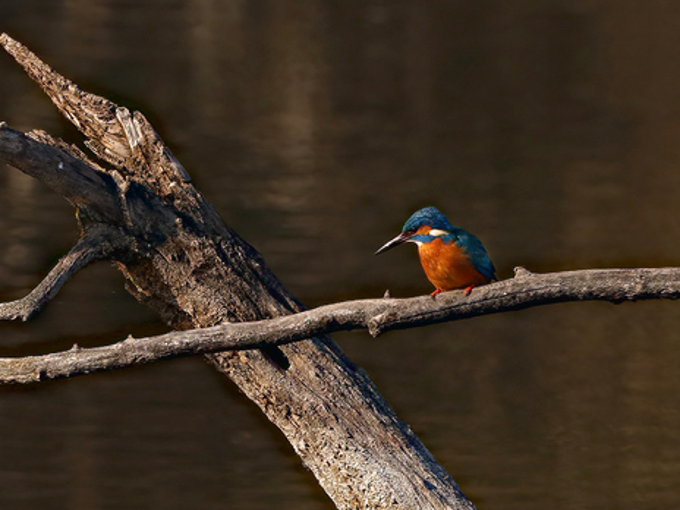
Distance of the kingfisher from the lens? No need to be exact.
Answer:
Its depth is about 1.1 metres.
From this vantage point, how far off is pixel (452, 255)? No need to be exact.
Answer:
1.1 metres from the camera.
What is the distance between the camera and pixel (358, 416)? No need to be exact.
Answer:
The depth is 1.2 metres.
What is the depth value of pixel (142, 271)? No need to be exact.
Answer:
Close to 1.3 metres.
